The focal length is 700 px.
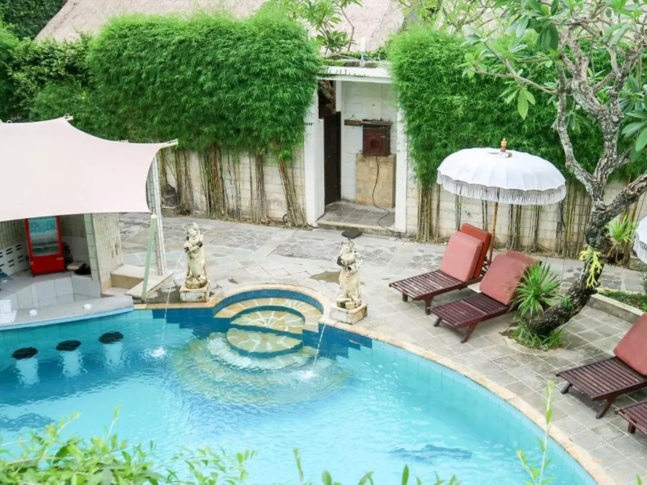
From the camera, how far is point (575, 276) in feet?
41.8

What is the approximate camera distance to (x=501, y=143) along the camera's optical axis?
1143 cm

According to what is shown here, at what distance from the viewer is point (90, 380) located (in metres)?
10.6

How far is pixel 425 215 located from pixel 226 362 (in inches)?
230

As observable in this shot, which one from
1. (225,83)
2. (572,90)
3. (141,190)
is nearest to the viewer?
(572,90)

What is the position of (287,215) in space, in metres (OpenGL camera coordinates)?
(-0.80, 0.63, -15.93)

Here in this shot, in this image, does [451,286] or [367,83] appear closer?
[451,286]

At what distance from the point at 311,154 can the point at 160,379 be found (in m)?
6.57

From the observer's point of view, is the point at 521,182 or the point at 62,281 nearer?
the point at 521,182

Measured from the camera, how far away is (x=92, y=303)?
1227cm

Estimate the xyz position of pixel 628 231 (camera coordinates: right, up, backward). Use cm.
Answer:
(501, 17, -1115)

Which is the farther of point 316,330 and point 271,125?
point 271,125

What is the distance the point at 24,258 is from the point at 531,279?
9.07 metres

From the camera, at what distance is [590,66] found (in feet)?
38.3

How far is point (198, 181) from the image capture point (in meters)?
16.5

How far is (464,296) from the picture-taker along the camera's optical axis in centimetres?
1208

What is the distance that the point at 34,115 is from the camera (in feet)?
54.3

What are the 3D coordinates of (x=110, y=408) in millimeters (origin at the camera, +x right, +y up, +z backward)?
(-2910, -2287, -9848)

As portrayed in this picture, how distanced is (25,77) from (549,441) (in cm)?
1389

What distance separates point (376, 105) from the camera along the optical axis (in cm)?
1640

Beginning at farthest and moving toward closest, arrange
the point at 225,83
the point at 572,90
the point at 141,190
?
the point at 225,83 → the point at 141,190 → the point at 572,90

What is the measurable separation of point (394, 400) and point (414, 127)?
20.4 ft

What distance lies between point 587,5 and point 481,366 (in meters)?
5.22
